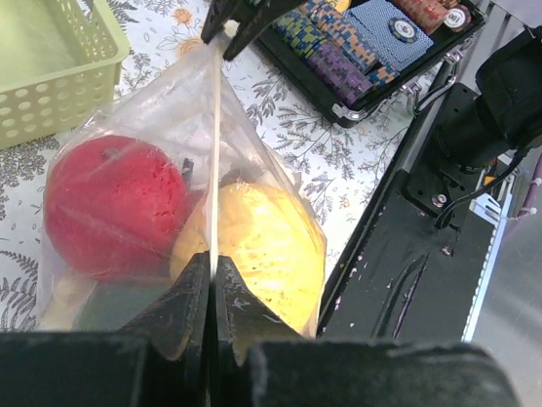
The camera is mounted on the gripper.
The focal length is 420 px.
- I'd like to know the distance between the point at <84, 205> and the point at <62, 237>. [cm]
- 1.9 centimeters.
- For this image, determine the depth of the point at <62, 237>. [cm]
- 18.1 centimeters.
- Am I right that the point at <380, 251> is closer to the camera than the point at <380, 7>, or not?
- Yep.
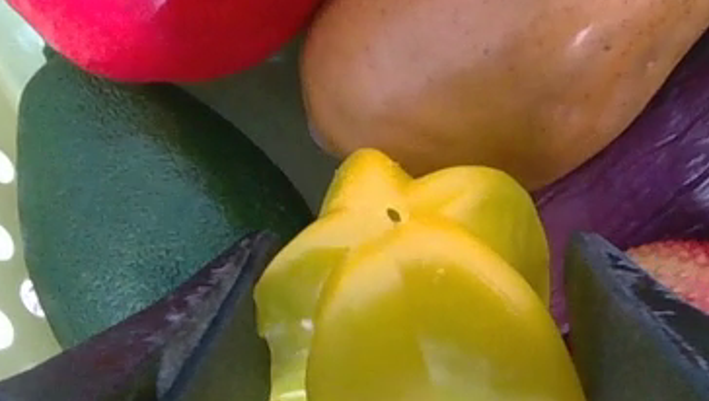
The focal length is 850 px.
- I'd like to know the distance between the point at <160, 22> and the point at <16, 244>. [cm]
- 7.2 centimeters.
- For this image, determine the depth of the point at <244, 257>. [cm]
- 12.9 centimeters.
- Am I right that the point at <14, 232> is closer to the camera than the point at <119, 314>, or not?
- Nope.
